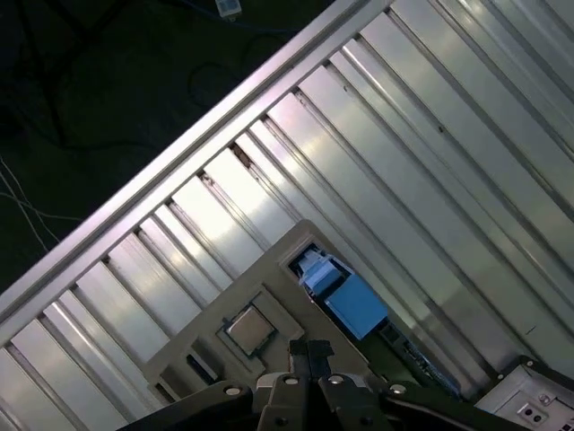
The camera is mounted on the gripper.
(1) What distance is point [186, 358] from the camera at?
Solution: 0.298 metres
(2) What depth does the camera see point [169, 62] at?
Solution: 1.166 metres
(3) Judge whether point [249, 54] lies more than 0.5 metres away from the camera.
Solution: yes
